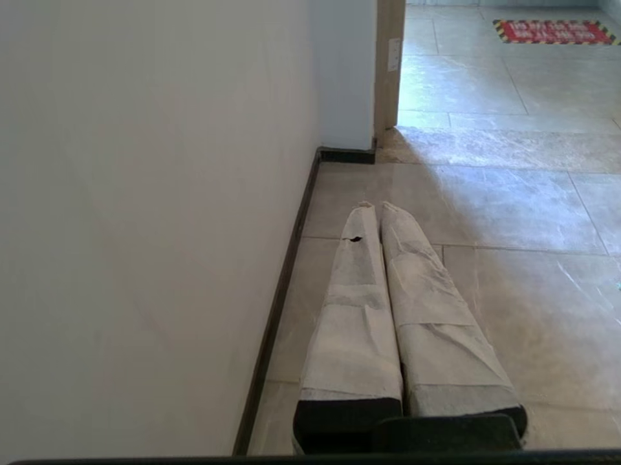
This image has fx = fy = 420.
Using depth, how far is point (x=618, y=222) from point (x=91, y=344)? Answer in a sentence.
The distance from point (x=618, y=222) to point (x=91, y=344) is 123.5 cm.
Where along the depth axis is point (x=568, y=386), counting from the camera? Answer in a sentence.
The image puts point (x=568, y=386) at a depth of 74.4 cm.
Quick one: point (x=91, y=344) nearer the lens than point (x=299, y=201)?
Yes.
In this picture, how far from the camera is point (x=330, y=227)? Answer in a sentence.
The camera's distance to point (x=330, y=227) comes out to 112.4 cm.
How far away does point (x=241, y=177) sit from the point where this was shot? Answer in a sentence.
The range from the camera to point (x=241, y=177) is 64.6 cm.
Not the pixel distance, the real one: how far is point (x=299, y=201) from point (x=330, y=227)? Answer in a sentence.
From point (x=299, y=201) to point (x=330, y=227) it is 10.5 cm.
